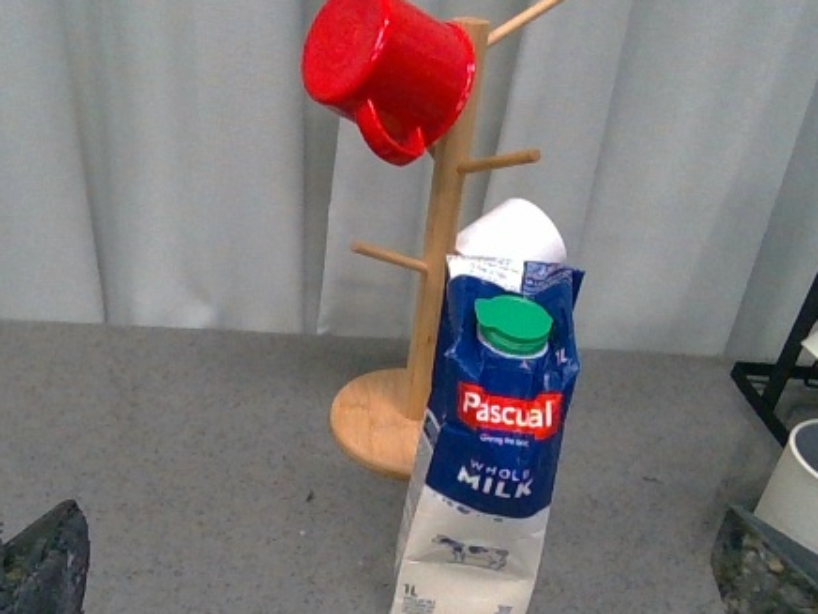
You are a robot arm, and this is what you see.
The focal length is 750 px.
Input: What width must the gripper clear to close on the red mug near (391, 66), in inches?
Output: 3.7in
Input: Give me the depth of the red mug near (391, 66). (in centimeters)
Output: 37.6cm
